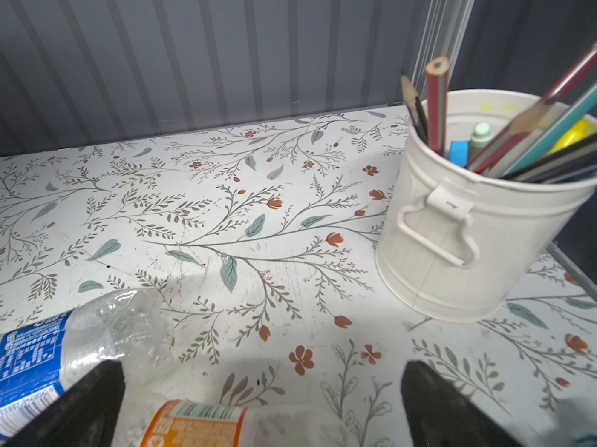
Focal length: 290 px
**Question:** which direction does the bottle near (7, 377) need to be dragged to reach the orange label near (191, 436), right or left?
**Answer:** right

**Question:** Can you tell me whether the gripper should move up or down in the image to get closer to the bottle near (7, 377)?
**Answer:** down

**Question:** Determine whether a 6 cm forward translation of the gripper moves the fingertips beyond the point level with the bottle near (7, 377). (Y/N)
**Answer:** Y

